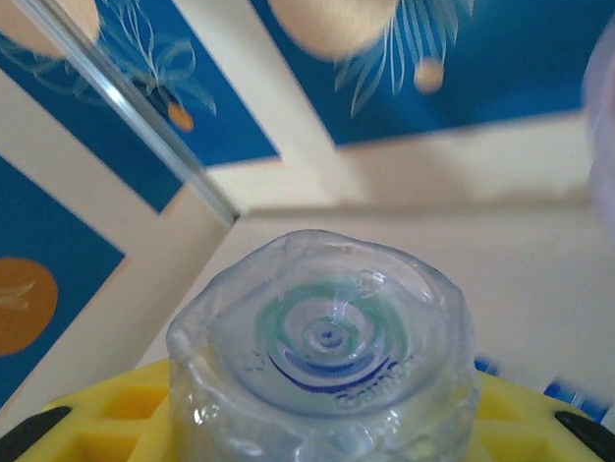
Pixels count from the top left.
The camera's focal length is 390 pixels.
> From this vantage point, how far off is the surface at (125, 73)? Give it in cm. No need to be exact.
73 centimeters
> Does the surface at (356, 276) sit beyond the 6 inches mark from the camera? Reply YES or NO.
NO
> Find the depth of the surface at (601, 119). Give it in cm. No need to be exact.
18 centimeters
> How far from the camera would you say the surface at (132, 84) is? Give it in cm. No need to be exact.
75 centimeters
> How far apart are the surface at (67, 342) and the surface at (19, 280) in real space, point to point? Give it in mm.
141 millimeters
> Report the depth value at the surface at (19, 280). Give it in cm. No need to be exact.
65 centimeters
